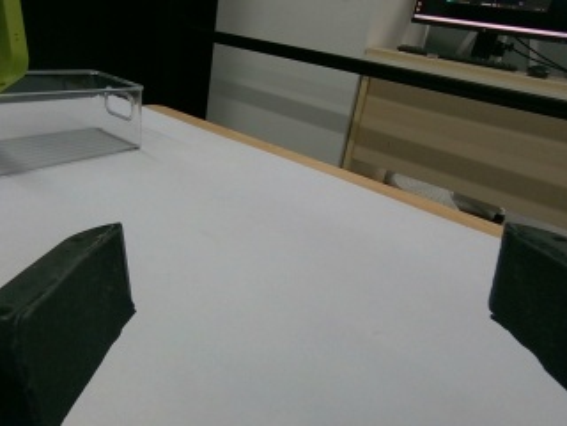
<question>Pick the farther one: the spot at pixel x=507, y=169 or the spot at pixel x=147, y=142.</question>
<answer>The spot at pixel x=507, y=169, it's more distant.</answer>
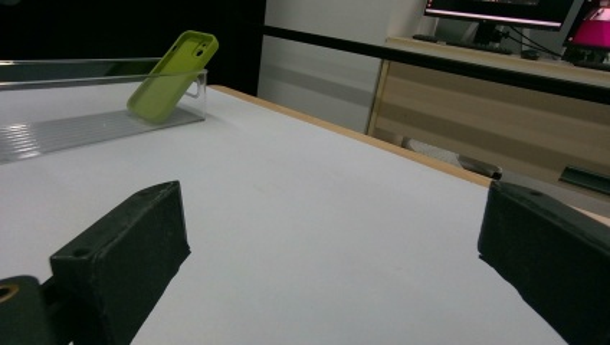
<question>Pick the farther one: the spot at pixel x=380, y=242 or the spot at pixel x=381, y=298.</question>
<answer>The spot at pixel x=380, y=242, it's more distant.</answer>
